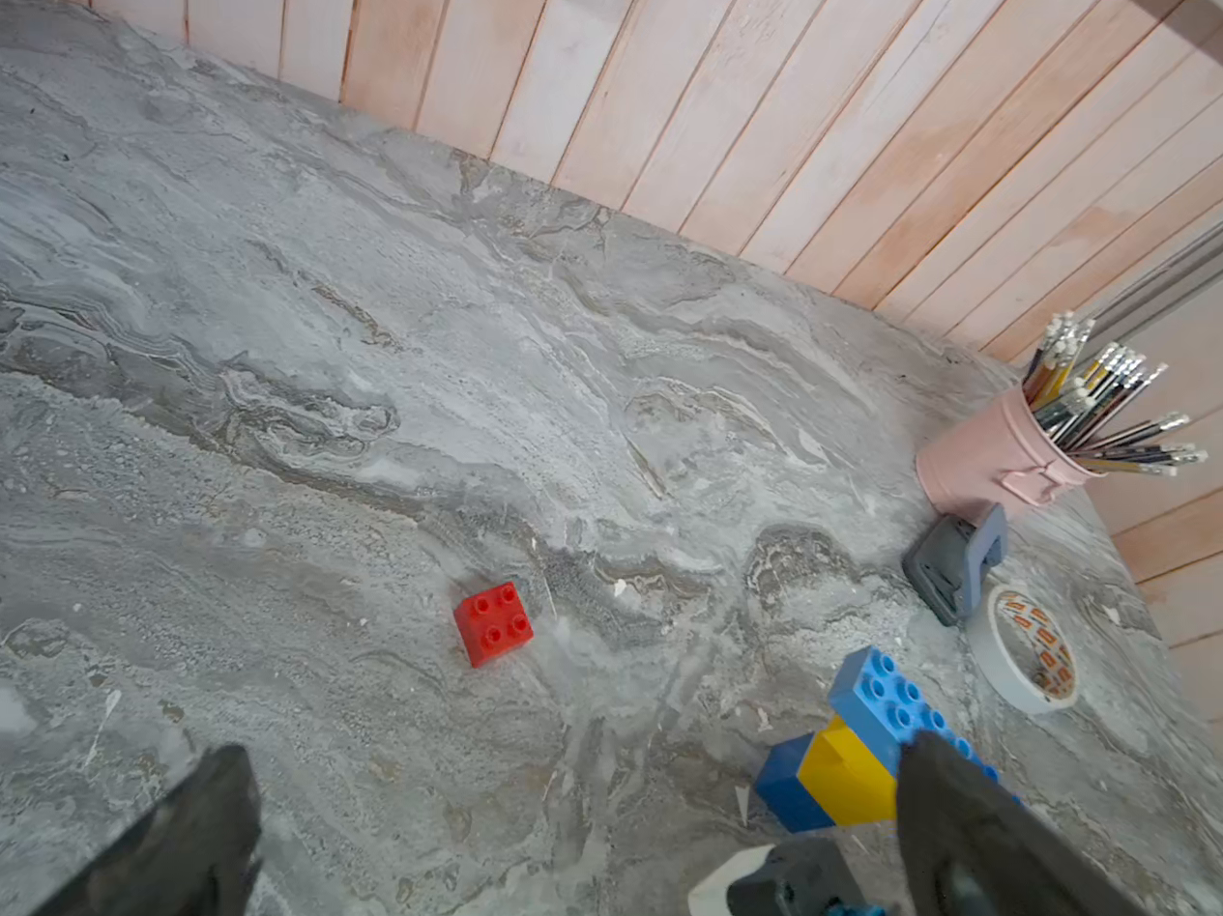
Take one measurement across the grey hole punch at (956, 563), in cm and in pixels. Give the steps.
Actual span ≈ 9.9 cm
Edges: (924, 599), (1004, 513)
Span in the image = sqrt((1004 - 924)^2 + (599 - 513)^2) = 117 px
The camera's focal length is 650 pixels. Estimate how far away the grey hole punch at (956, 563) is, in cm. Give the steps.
Distance = focal length * actual span / span in the image = 650 * 9.9 / 117 = 55.0 cm
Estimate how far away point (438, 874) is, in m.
0.293
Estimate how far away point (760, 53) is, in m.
0.547
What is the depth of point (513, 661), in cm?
35.9
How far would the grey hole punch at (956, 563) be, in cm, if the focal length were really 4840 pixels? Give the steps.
Distance = focal length * actual span / span in the image = 4840 * 9.9 / 117 = 409.5 cm
